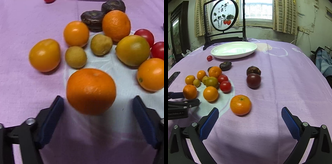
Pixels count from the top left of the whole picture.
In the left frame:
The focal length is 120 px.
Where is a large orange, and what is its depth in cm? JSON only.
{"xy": [91, 91], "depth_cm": 9.2}
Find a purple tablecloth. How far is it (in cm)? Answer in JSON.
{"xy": [2, 76], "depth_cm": 12.9}
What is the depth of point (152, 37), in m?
0.153
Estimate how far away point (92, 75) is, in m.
0.100
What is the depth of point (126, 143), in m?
0.100
